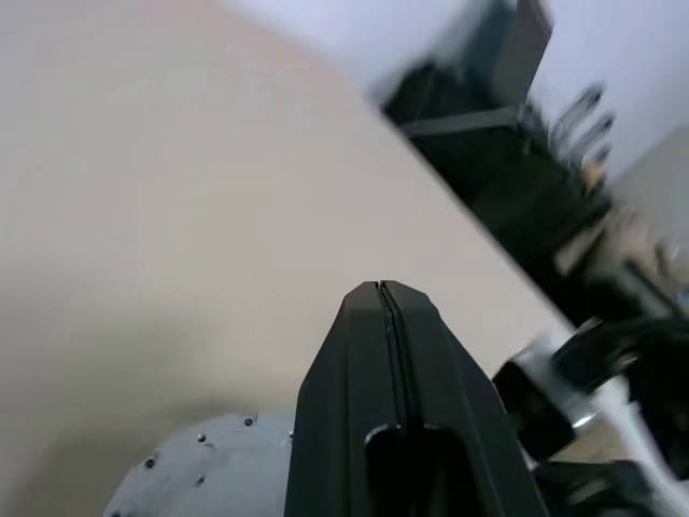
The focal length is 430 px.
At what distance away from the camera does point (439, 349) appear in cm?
6.9

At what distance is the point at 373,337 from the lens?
0.07 meters

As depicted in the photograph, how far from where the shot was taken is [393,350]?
7.0cm

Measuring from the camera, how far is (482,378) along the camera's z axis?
68 millimetres

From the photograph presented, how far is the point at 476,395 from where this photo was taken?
0.06 m

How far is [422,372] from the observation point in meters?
0.06

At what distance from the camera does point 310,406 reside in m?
0.06

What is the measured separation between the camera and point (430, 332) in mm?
73

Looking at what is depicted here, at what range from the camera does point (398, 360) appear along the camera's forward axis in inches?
2.69
